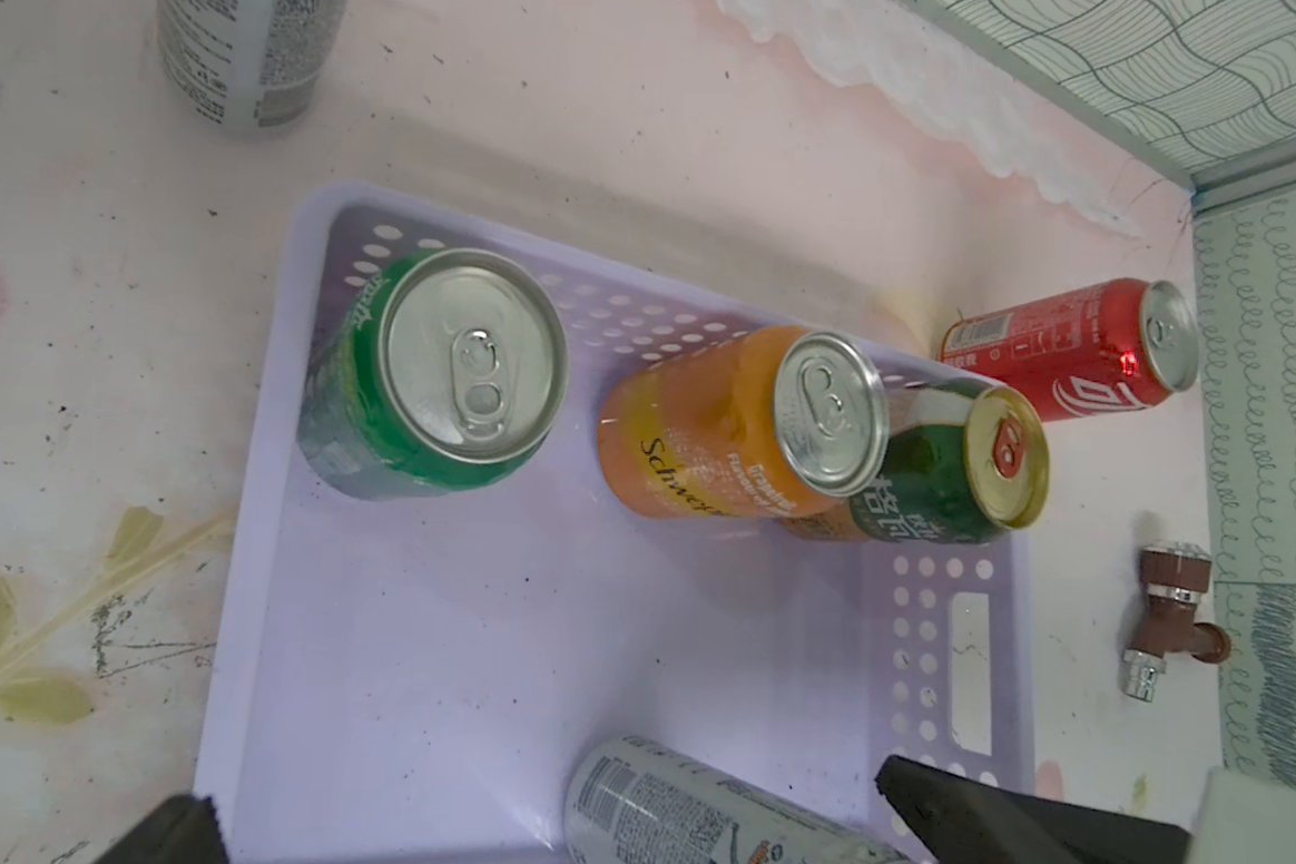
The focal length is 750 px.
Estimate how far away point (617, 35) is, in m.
0.386
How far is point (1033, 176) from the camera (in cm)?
54.9
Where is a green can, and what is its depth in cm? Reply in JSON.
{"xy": [439, 379], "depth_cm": 19.7}
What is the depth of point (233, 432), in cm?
27.6
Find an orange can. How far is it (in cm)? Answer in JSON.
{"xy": [743, 430], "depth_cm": 25.4}
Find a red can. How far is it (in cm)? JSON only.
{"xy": [1099, 351], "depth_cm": 38.1}
